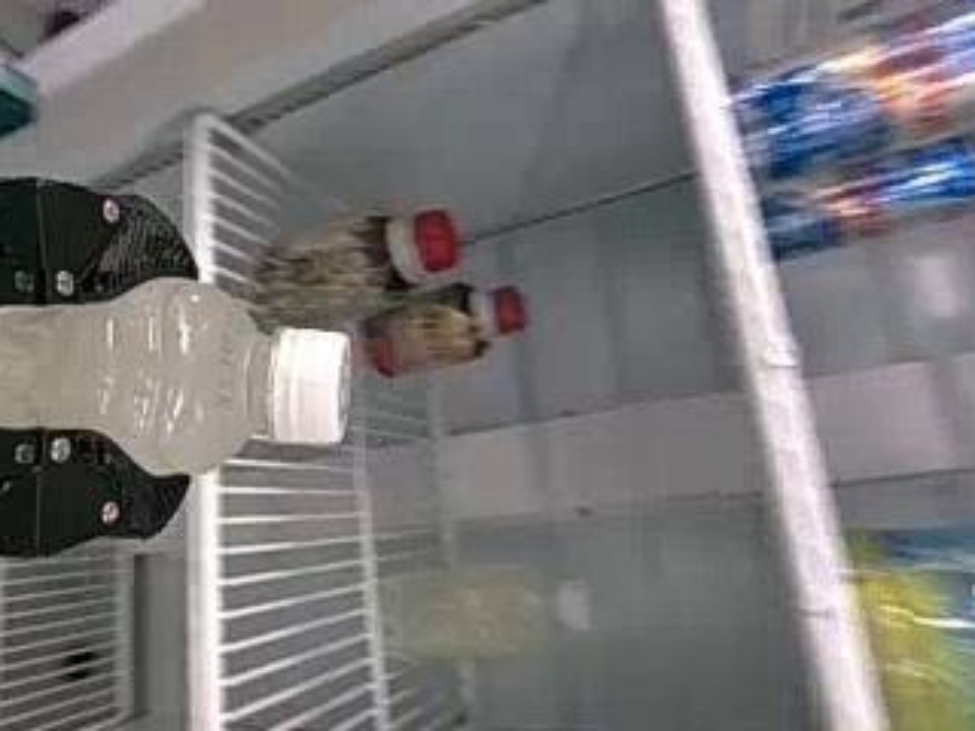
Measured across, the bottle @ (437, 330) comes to 5.5 cm.
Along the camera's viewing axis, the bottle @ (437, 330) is 51.1 cm out.
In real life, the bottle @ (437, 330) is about 13.1 cm long.
